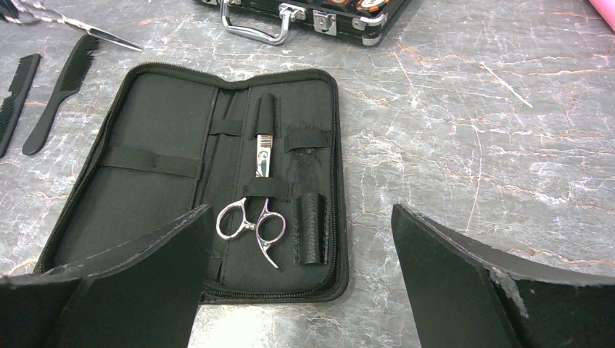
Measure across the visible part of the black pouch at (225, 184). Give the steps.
Real span ≈ 20.6 cm
Endpoints: (78, 178), (343, 189)
Span in pixels = √((343 − 78)² + (189 − 178)²) = 265 px
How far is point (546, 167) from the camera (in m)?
0.246
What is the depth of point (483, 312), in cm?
7.3
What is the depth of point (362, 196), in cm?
25.3
